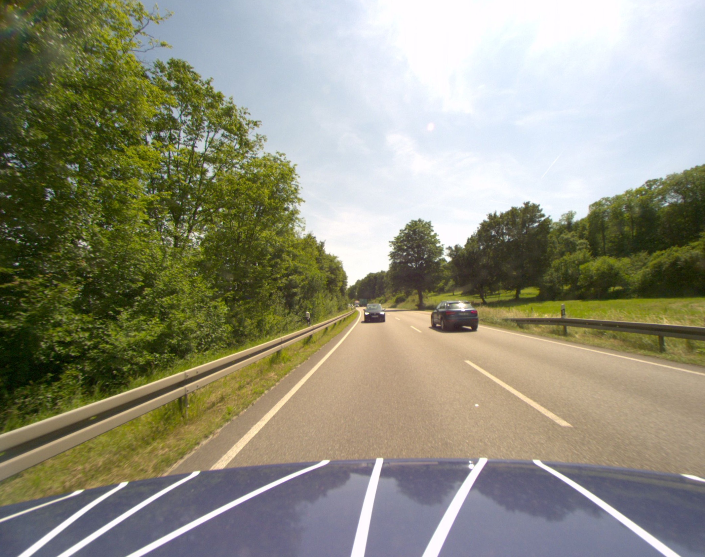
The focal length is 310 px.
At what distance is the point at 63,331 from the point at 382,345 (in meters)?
8.73

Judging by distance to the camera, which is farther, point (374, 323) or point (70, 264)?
point (374, 323)

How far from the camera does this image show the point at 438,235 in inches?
2573

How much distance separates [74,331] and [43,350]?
445 millimetres

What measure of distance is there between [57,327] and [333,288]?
4211 centimetres

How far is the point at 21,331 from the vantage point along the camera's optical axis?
515 centimetres

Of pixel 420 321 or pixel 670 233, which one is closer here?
pixel 420 321

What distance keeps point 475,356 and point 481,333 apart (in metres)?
6.12

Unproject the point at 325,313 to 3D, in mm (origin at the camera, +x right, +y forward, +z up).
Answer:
(-2689, 33326, -3894)

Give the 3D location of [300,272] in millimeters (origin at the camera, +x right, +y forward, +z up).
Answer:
(-3818, 23847, 366)

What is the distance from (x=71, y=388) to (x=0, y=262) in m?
2.40

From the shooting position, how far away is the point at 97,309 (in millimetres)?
7309

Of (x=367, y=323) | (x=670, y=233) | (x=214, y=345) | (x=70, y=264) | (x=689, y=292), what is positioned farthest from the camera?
(x=670, y=233)

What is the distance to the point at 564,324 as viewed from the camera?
10931 mm

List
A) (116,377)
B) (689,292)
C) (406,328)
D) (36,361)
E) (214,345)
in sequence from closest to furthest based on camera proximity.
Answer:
(36,361)
(116,377)
(214,345)
(406,328)
(689,292)

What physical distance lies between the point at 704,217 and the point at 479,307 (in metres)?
96.7

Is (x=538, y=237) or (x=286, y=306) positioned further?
(x=538, y=237)

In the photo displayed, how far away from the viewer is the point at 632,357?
7.16 meters

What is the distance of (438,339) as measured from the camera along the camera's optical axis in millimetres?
12706

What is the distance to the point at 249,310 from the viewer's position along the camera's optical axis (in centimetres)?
1557

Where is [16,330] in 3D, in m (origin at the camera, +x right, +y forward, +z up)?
(-5.35, 5.41, -0.87)

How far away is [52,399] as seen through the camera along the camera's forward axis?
520cm

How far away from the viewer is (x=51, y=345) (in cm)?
602
